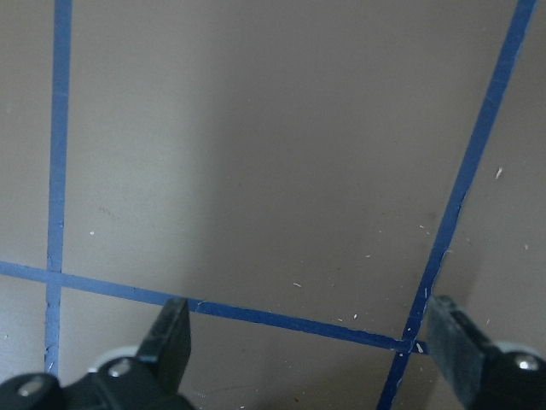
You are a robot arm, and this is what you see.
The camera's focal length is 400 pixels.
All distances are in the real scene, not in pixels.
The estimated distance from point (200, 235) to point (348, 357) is 130 mm.
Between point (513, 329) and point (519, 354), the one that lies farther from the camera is point (513, 329).
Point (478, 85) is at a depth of 217 mm.
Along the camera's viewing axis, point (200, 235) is 250 mm out.
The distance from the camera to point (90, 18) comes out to 217 mm.
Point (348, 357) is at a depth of 271 mm.
